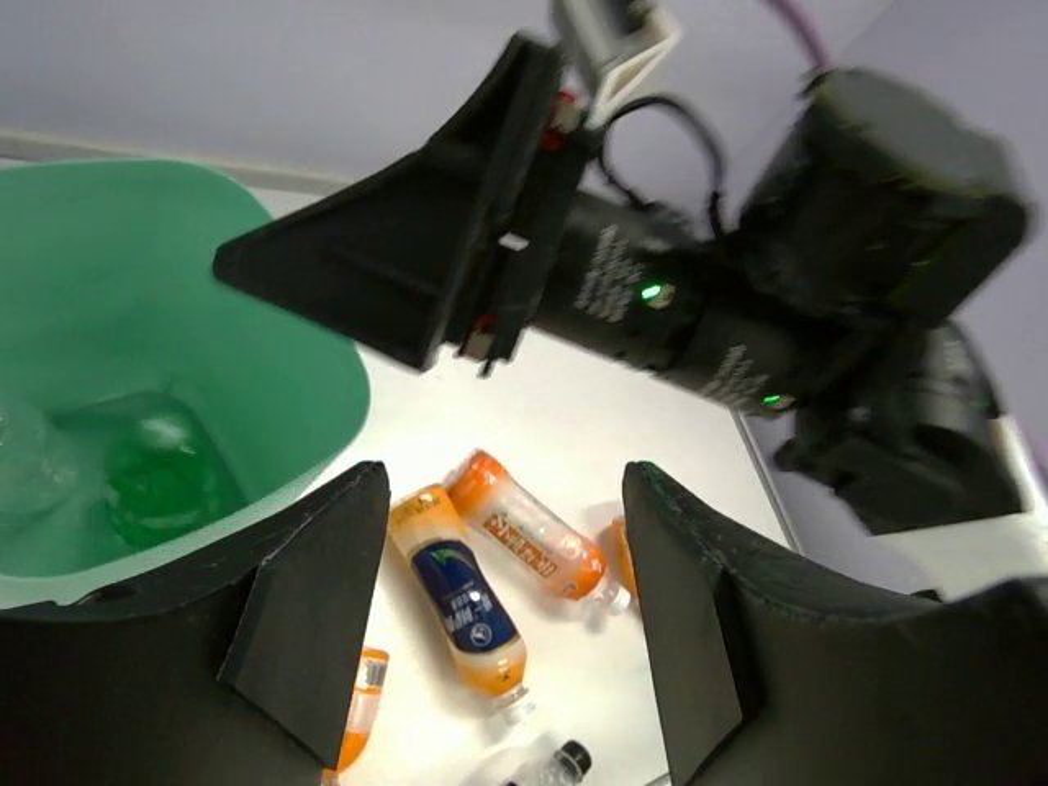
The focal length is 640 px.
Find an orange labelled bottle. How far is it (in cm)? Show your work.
Location: (562, 557)
Edges: (521, 562), (559, 517)
Apparent size = sqrt((559 - 521)**2 + (562 - 517)**2) = 59 px
Physical size ~ 5.7 cm
Distance from the camera = focal length * physical size / apparent size = 640 * 5.7 / 59 = 61.8 cm
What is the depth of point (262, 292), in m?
0.198
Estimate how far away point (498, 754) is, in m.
0.564
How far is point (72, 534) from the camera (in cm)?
47.6
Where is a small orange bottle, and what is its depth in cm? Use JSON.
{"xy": [372, 695], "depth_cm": 47.5}
